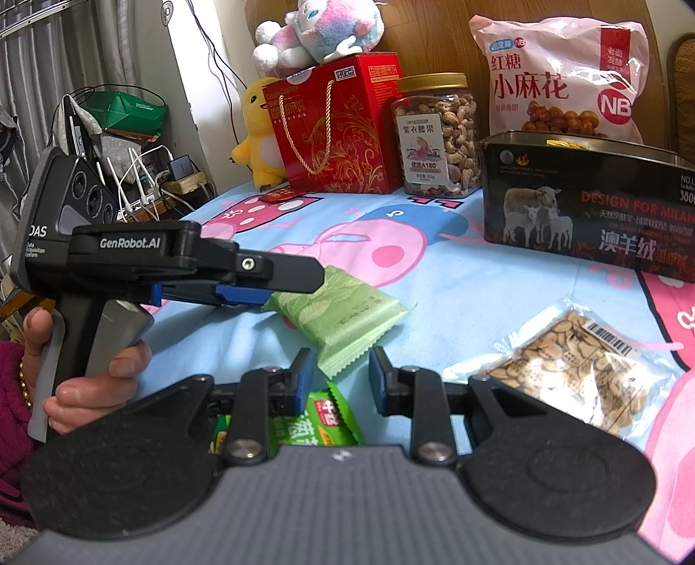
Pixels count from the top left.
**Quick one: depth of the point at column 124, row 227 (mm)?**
Roughly 112 mm.

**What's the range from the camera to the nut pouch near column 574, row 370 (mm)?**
121 mm, roughly.

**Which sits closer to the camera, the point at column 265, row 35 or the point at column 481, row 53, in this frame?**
The point at column 481, row 53, it seems.

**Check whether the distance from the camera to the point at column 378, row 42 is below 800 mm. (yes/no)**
Yes

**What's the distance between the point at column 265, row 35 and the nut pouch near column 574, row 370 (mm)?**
Around 584 mm, point to point.

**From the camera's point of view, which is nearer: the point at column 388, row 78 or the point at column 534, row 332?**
Pretty sure it's the point at column 534, row 332.

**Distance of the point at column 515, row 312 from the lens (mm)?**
The point at column 515, row 312 sits about 173 mm away.

